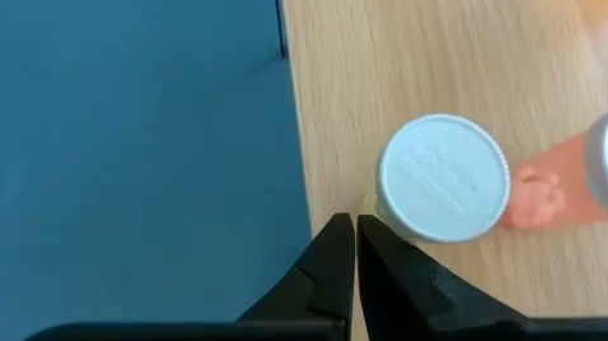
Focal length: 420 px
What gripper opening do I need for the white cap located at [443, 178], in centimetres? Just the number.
2.7

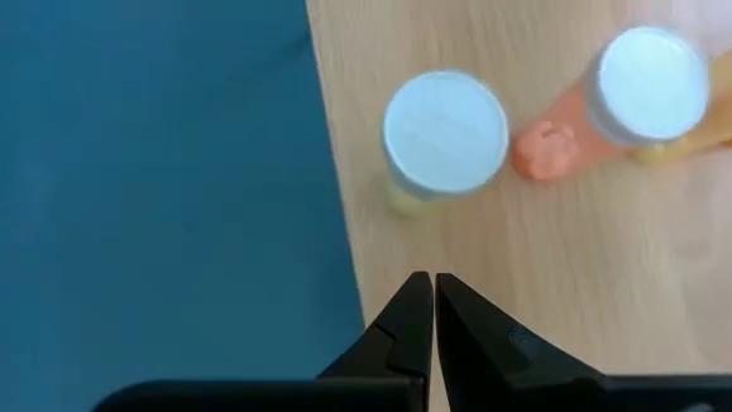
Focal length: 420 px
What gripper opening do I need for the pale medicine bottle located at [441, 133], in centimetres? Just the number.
2.7

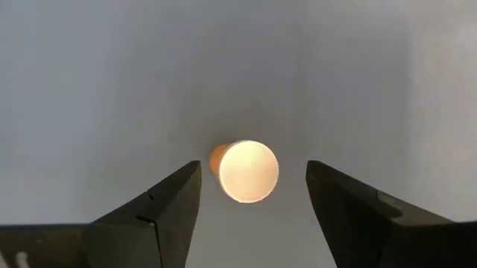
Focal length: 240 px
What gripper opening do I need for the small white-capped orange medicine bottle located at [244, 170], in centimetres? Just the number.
2.6

